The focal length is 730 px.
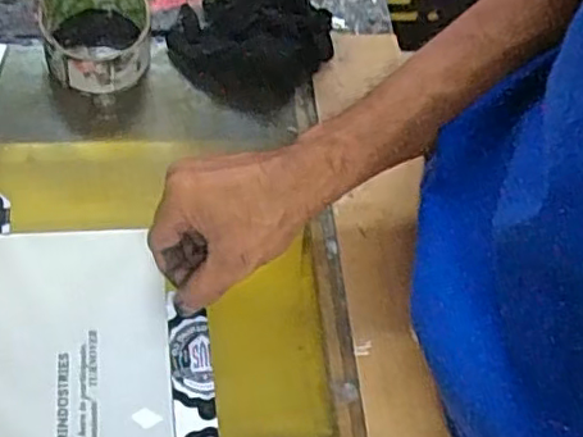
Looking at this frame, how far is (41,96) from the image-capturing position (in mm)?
518

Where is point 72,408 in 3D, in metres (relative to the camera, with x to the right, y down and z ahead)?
(-0.137, 0.119, 0.445)

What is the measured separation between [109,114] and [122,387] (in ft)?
0.67

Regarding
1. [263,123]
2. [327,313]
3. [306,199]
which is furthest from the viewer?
[263,123]

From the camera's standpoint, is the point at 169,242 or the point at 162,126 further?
the point at 162,126

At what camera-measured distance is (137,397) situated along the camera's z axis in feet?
1.49

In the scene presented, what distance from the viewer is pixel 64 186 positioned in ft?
1.77

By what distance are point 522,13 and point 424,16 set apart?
1.25m

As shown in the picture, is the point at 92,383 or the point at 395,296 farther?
the point at 395,296

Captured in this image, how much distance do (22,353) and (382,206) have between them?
26.7 centimetres

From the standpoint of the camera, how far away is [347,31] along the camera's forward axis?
1.943 feet

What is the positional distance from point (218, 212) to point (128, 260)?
0.09 metres

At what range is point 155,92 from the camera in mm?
544

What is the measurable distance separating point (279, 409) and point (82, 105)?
265mm

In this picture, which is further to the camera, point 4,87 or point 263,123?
point 263,123

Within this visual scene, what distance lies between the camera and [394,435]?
47.8 cm

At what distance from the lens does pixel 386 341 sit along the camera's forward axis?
501 millimetres

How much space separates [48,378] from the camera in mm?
449

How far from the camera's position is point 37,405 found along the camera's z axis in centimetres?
44.2

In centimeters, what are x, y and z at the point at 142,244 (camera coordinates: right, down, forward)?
(-10.1, 1.7, 48.3)

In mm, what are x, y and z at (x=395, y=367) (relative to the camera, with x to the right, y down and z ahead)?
(65, 96, 494)

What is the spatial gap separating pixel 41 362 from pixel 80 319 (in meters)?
0.04

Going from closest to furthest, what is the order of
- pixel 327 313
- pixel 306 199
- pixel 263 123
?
pixel 306 199, pixel 327 313, pixel 263 123
